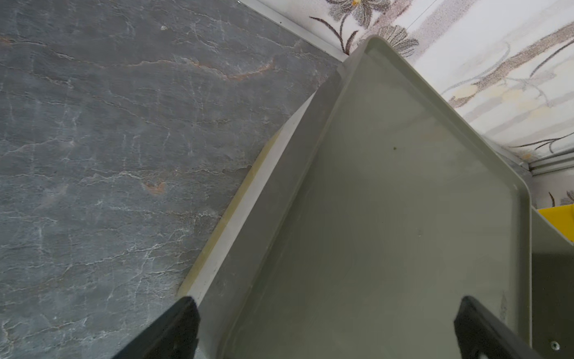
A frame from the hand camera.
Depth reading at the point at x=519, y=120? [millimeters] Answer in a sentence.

The distance from the camera to the point at x=519, y=120 is 567 mm.

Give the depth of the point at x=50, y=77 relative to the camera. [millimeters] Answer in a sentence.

The camera is separated from the point at x=50, y=77 by 286 mm.

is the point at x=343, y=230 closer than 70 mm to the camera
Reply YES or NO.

NO

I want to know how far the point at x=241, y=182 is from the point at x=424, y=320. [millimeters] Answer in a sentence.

Measured point to point, the point at x=241, y=182 and the point at x=424, y=320 are 237 mm apart.

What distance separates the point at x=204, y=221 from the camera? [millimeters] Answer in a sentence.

In camera coordinates, the point at x=204, y=221 has a depth of 315 mm.

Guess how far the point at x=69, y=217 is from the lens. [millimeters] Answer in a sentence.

From the viewpoint of this photo, the point at x=69, y=217 is 273 mm away.

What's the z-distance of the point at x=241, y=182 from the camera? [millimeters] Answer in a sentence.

The distance between the camera and the point at x=241, y=182 comes out to 339 mm.

